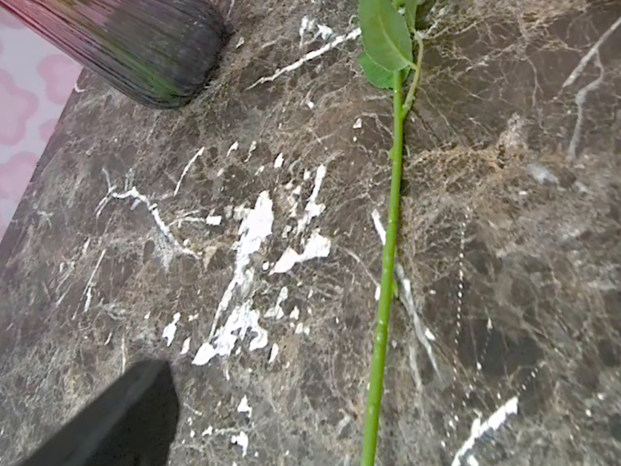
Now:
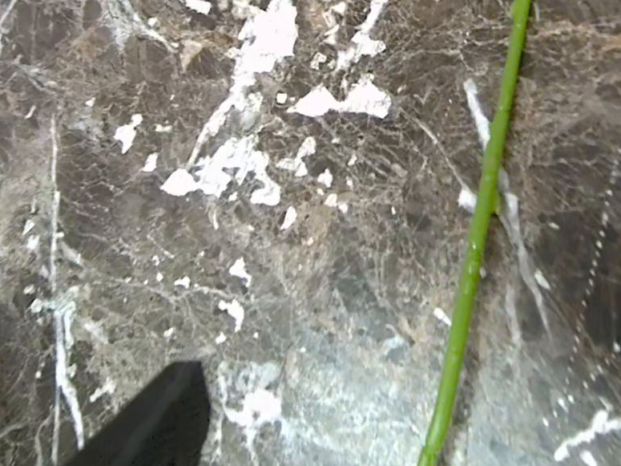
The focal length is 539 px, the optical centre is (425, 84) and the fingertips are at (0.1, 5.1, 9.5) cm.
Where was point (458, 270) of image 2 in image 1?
[377, 347]
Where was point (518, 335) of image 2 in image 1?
[419, 382]
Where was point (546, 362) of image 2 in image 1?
[438, 395]
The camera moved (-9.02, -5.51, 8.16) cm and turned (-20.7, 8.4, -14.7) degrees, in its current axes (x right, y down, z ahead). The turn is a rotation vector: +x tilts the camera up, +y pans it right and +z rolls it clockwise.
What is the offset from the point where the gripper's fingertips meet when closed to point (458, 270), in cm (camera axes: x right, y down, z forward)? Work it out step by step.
In image 1: (377, 347)
Lens distortion: small
With the camera's turn undone = (377, 347) rotated by (20.7, -8.4, 14.7) degrees = (267, 111)
Parallax in x = 267 - 458 = -191 px
Pixels from centre = 267 - 425 = -158 px
Depth = (focal length × move right - pixels from centre × move ahead) / parallax = (539 × (-9.02) - (-158) × 8.16) / (-191) = (-4861.78 - (-1289.28)) / (-191) = -3572.5 / (-191) = 18.7 cm
Right of the camera ≈ 1.1 cm
Down from the camera ≈ 6.0 cm
Offset = (right, down, depth) - fingertips = (1.1, 6.0, 18.7) - (0.1, 5.1, 9.5) = (1.0, 0.9, 9.2) cm
If I closed now, would that point be between the fingertips? no
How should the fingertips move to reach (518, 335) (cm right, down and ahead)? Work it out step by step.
In image 1: (419, 382)
Lens distortion: small
With the camera's turn undone = (419, 382) rotated by (20.7, -8.4, 14.7) degrees = (299, 148)
Parallax in x = 299 - 518 = -219 px
Pixels from centre = 299 - 425 = -126 px
Depth = (focal length × move right - pixels from centre × move ahead) / parallax = (539 × (-9.02) - (-126) × 8.16) / (-219) = (-4861.78 - (-1028.16)) / (-219) = -3833.62 / (-219) = 17.5 cm
Right of the camera ≈ 3.0 cm
Down from the camera ≈ 7.6 cm
Offset = (right, down, depth) - fingertips = (3.0, 7.6, 17.5) - (0.1, 5.1, 9.5) = (2.9, 2.5, 8.0) cm
If I closed now, would that point be between the fingertips? no
